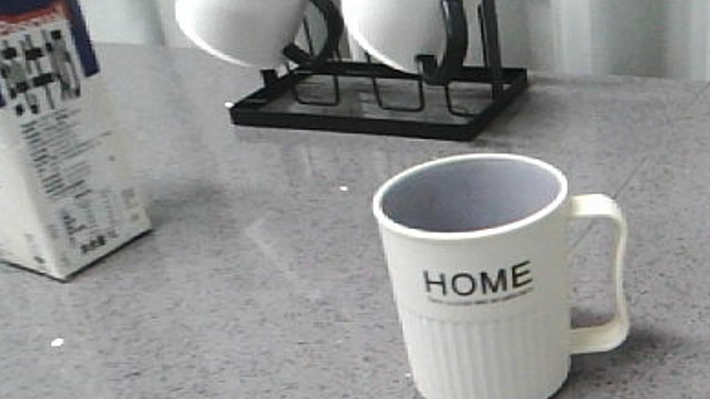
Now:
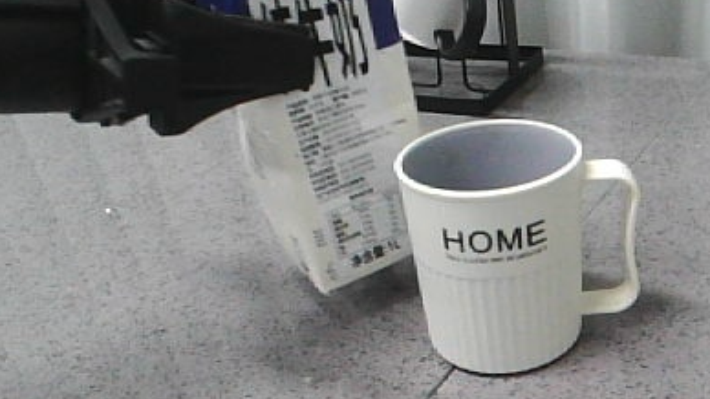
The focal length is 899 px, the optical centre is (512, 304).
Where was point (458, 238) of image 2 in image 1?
[440, 281]
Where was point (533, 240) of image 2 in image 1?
[518, 282]
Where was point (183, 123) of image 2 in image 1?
moved
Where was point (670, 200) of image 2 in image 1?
[660, 228]
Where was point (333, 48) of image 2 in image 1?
moved
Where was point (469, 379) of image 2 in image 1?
out of view
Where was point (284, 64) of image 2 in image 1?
moved
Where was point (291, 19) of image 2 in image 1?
moved
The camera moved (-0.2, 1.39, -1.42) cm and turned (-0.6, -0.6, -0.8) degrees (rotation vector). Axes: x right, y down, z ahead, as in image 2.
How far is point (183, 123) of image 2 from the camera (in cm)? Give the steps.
Match in image 1: it moved, so can't triangulate
Estimated depth ≈ 36.5 cm
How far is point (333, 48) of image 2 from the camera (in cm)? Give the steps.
Match in image 1: it moved, so can't triangulate
Estimated depth ≈ 39.6 cm
